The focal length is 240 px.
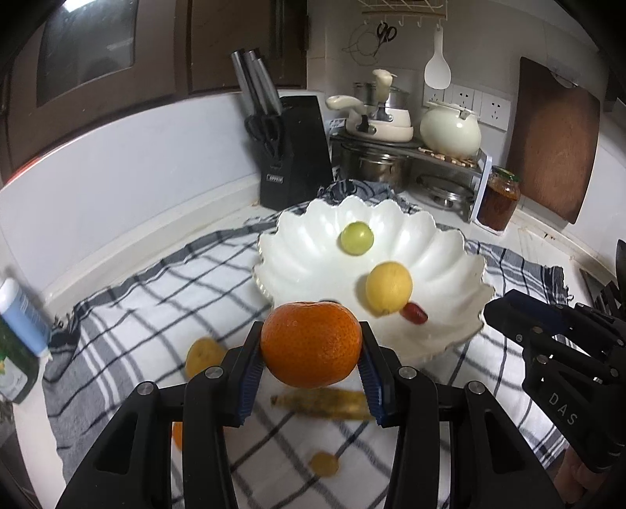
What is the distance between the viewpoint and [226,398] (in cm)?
6.4

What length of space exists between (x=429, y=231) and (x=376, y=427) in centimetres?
28.4

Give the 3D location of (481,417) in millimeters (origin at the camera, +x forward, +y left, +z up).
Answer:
(46, -50, -44)

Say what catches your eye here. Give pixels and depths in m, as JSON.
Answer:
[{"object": "yellow mango", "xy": [204, 354], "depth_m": 0.201}, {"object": "big orange", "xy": [311, 343], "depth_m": 0.087}, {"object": "small yellow fruit", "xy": [324, 464], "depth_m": 0.140}, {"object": "brownish banana", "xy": [323, 403], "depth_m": 0.177}, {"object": "checked cloth", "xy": [157, 298], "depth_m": 0.291}]

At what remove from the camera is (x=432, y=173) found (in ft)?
1.966

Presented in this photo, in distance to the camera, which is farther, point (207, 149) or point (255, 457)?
point (207, 149)

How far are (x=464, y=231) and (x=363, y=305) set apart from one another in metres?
0.346

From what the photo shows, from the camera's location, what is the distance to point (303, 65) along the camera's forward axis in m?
0.508

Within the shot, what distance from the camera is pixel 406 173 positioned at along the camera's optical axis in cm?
54.9

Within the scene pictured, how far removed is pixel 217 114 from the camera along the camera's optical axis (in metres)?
0.362

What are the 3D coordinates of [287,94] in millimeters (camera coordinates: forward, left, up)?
(471, 55, 413)

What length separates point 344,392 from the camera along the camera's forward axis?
18.6cm

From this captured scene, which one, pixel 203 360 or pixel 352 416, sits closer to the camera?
pixel 352 416

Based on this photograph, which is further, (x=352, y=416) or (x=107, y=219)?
(x=107, y=219)

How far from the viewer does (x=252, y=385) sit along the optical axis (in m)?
0.081

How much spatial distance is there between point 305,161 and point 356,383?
0.393 meters

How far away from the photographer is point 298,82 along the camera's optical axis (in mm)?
534

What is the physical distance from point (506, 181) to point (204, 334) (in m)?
0.642
